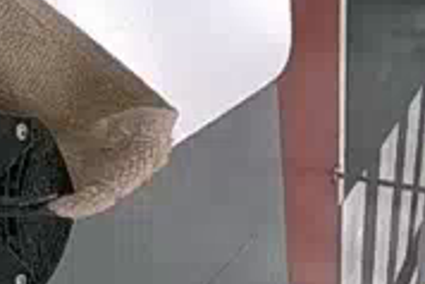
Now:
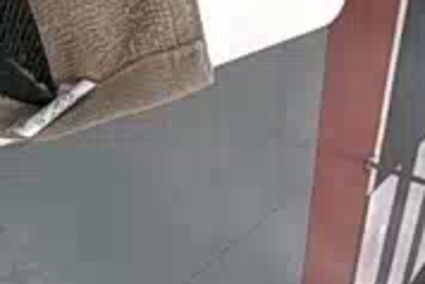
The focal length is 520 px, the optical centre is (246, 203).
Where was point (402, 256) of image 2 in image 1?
[382, 258]
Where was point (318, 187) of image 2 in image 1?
[291, 205]
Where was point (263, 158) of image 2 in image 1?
[233, 188]
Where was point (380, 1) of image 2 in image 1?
[321, 19]
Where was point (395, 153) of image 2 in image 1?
[358, 161]
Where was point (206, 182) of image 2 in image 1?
[181, 221]
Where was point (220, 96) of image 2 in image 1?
hidden
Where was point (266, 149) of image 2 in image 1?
[234, 178]
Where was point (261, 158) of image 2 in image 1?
[231, 188]
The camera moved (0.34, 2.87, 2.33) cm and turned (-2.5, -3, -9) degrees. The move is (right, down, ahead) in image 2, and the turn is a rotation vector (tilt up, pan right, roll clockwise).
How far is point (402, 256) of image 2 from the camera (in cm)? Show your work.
Match in image 1: (382, 258)
Lens distortion: small
Without the rotation = (382, 258) rotated by (2.5, 3, 9) degrees = (402, 259)
Shift in y = 259 − 256 = 3 px, too small to triangulate
Depth by eye ≈ 530.9 cm
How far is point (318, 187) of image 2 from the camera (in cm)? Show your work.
Match in image 1: (291, 205)
Lens distortion: small
Without the rotation = (291, 205) rotated by (2.5, 3, 9) degrees = (319, 192)
Shift in y = 192 − 187 = 5 px, too small to triangulate
Depth by eye ≈ 279.4 cm
